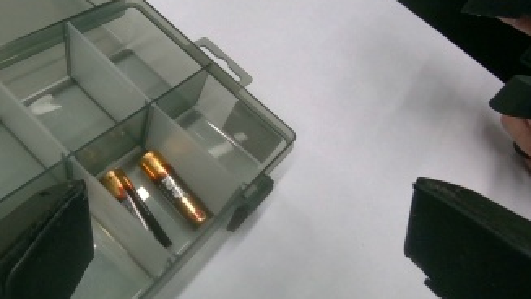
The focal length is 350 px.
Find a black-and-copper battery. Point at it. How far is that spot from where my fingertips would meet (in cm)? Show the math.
Where the fingertips would meet: pixel (244, 194), depth ≈ 11.4 cm
Black-and-copper battery: pixel (114, 181), depth ≈ 18.2 cm
Ahead = object depth - fingertip depth = 18.2 - 11.4 = 6.8 cm
Right of the fingertips ≈ -6.1 cm
Down from the fingertips ≈ -0.2 cm
Distance = √(ahead² + right² + down²) = √(6.8² + (-6.1)² + (-0.2)²) = 9.1 cm
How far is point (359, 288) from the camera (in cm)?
20.9
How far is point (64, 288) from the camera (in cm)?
7.4
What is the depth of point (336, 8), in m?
0.344
